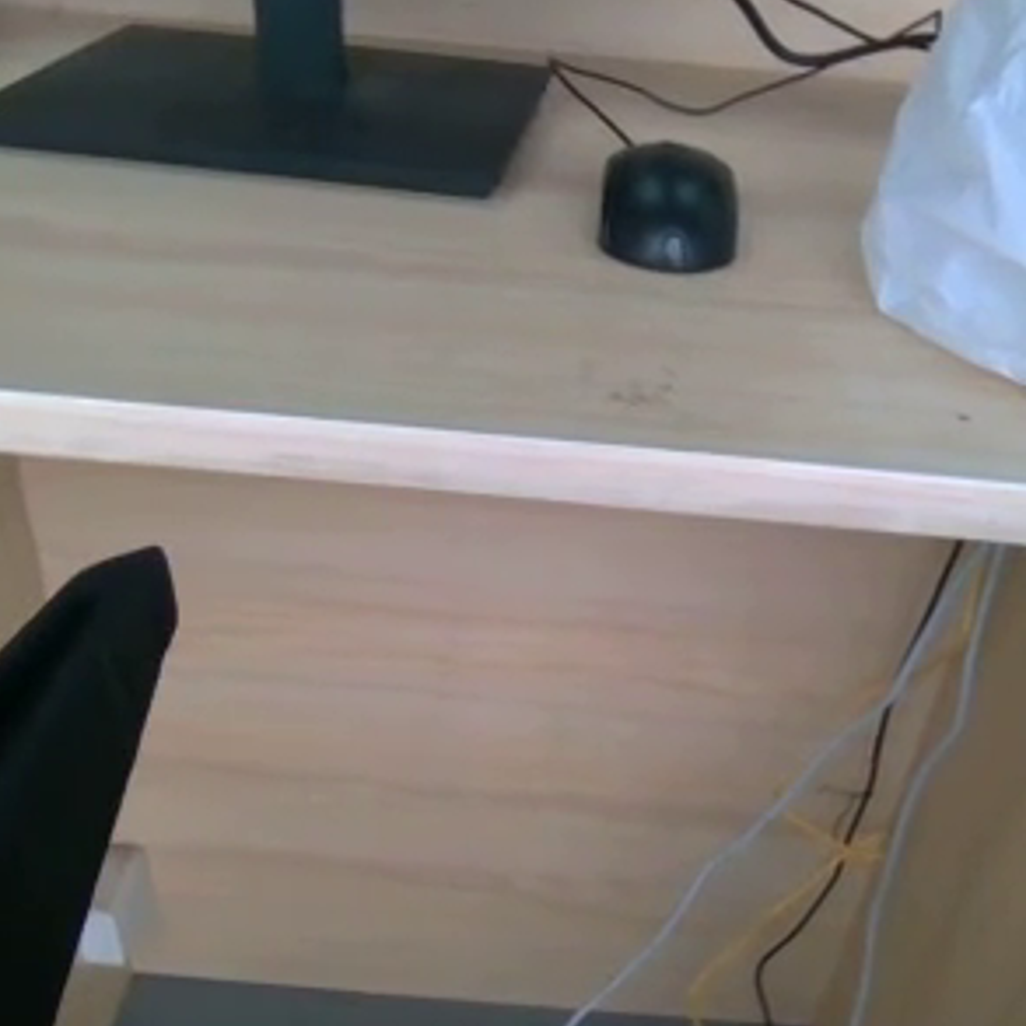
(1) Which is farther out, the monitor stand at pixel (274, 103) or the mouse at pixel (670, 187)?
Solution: monitor stand
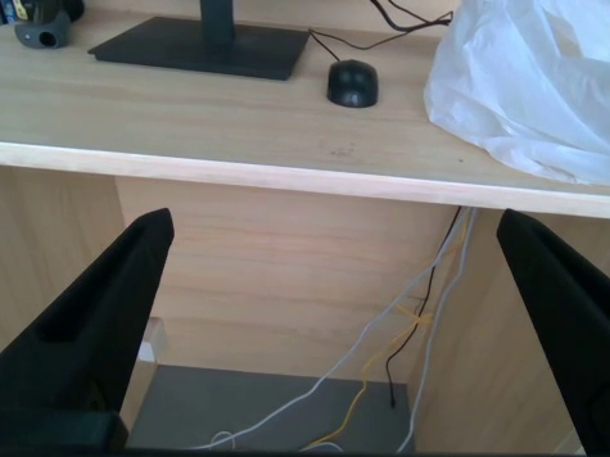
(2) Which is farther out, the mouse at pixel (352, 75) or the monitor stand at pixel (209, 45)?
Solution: monitor stand
